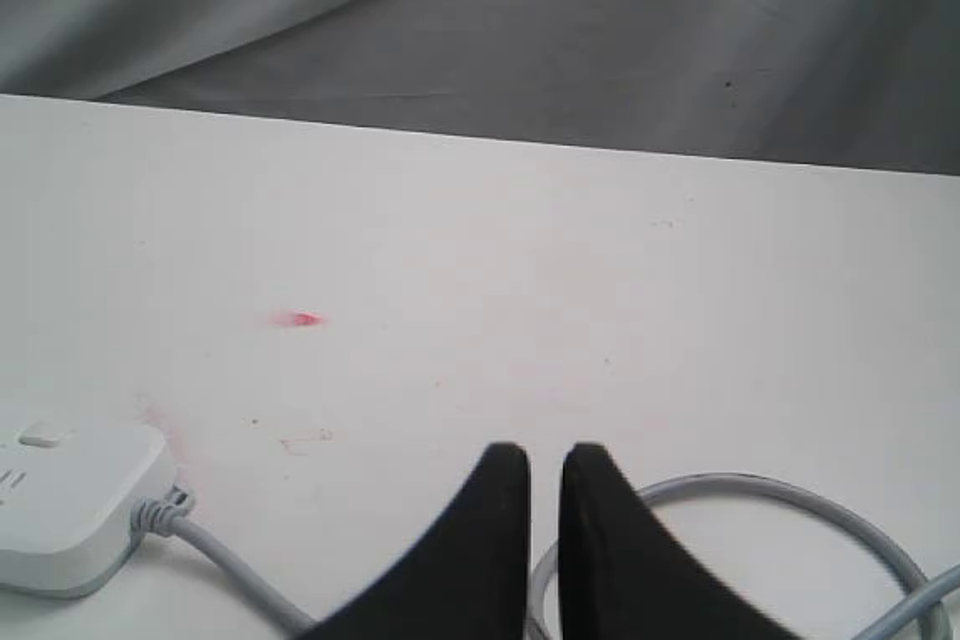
If the gripper were to line up with the switch at [46, 433], would it shift left or right?
Should be left.

